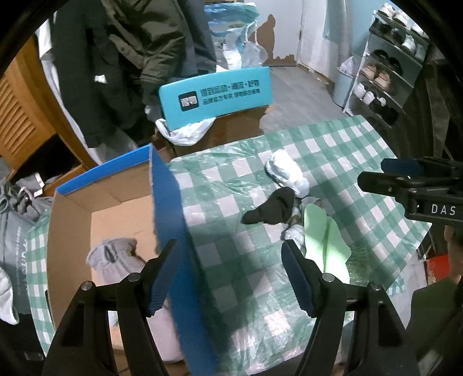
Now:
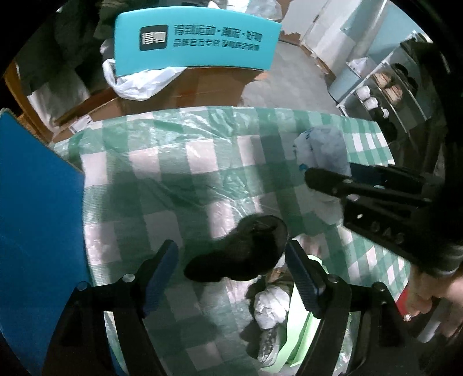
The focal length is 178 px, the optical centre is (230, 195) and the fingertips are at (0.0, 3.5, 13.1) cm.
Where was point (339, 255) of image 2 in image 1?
[344, 212]
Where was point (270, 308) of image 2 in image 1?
[293, 234]
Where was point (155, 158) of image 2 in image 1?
[217, 171]
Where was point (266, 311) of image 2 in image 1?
[291, 237]
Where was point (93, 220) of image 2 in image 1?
[188, 204]
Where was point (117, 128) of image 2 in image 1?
[191, 159]
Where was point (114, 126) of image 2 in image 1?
[189, 159]
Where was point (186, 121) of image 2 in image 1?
[229, 151]
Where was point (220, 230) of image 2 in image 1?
[258, 202]
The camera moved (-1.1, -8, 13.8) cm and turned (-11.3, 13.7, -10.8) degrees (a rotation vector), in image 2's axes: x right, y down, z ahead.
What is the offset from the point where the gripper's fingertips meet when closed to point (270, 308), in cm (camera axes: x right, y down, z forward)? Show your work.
Match in image 1: (293, 234)
Lens distortion: too large to triangulate
Depth ≈ 13.0 cm
Right of the camera ≈ 3.6 cm
Down from the camera ≈ 9.9 cm
From the fingertips = (right, down, depth) − fingertips = (3.6, 9.9, 13.0) − (0.0, 3.5, 13.1) = (3.6, 6.4, -0.1) cm
Between the fingers? no
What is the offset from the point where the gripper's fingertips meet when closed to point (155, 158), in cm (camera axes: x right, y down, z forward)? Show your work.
Match in image 1: (217, 171)
Lens distortion: too large to triangulate
Depth ≈ 15.9 cm
Right of the camera ≈ -7.3 cm
Down from the camera ≈ -3.6 cm
From the fingertips = (right, down, depth) − fingertips = (-7.3, -3.6, 15.9) − (0.0, 3.5, 13.1) = (-7.3, -7.1, 2.8) cm
Between the fingers? no
